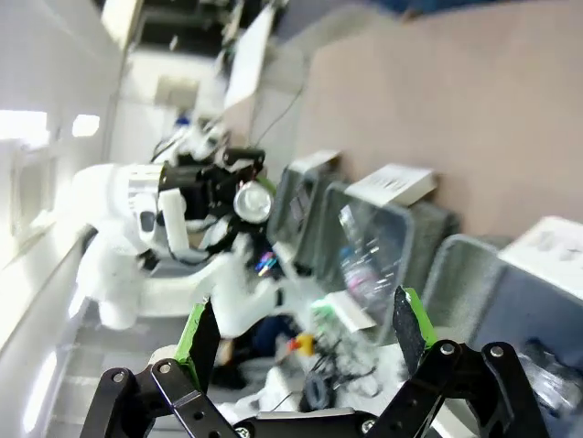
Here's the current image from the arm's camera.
How much extra distance from the camera does pixel (88, 385) have compared with pixel (323, 148)?
Something like 1.86 meters.
How much extra distance from the camera does pixel (102, 85) have compared with pixel (560, 71)?
Something like 3.85 meters.
From the camera, how far is pixel (105, 147)?
It's about 4.78 meters away.
between pixel (175, 60) and pixel (347, 70) which is further from camera
Pixel (175, 60).
Roughly how far is pixel (175, 60) from pixel (105, 147) in the actual scene?
approx 1.94 meters
